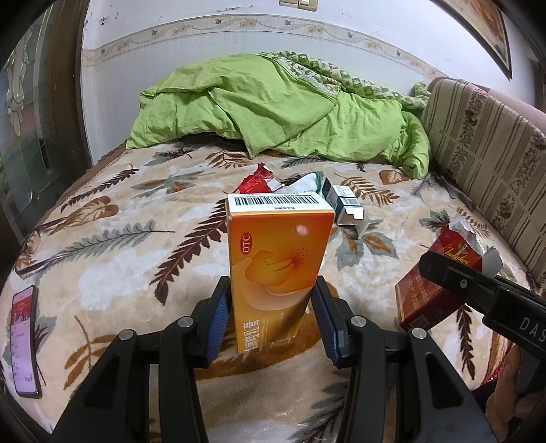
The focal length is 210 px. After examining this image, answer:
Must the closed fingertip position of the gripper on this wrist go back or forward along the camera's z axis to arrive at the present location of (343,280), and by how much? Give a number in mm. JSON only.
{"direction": "forward", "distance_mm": 108}

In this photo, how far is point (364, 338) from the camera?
0.065 metres

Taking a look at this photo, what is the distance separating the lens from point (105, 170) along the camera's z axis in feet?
1.473

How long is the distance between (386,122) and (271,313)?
2.382 ft

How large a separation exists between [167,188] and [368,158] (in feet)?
1.949

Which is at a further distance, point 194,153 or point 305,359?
point 194,153

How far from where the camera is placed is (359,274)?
9.72 inches

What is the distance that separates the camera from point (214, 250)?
0.259m

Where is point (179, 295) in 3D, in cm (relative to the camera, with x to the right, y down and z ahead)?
(-9.7, 7.2, 19.7)

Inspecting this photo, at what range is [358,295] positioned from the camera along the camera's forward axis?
0.219m

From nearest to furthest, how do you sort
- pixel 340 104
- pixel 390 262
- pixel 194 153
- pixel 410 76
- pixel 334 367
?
1. pixel 334 367
2. pixel 390 262
3. pixel 194 153
4. pixel 340 104
5. pixel 410 76

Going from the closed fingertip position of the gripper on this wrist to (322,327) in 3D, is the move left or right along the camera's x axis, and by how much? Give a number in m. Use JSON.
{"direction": "right", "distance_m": 0.023}

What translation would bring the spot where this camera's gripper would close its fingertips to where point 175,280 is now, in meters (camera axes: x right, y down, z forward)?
(-0.108, 0.025, 0.082)

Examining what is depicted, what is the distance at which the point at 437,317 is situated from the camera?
0.344ft

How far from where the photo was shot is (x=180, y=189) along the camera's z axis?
0.372 m

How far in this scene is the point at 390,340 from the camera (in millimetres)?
66

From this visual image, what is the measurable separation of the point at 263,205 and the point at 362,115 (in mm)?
694

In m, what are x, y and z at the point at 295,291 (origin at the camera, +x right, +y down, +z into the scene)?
(0.012, 0.033, 0.103)

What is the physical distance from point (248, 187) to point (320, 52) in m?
0.840

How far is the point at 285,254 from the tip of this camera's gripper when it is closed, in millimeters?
47

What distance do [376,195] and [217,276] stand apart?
37.9 cm

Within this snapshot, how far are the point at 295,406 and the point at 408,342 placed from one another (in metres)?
0.118

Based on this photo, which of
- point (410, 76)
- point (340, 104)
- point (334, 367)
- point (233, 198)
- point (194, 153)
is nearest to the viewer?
point (233, 198)

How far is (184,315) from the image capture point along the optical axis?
0.180 meters

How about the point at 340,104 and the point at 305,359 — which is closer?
the point at 305,359

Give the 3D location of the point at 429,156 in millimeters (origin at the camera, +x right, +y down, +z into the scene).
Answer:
(573, -260, 577)

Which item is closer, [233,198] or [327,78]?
[233,198]
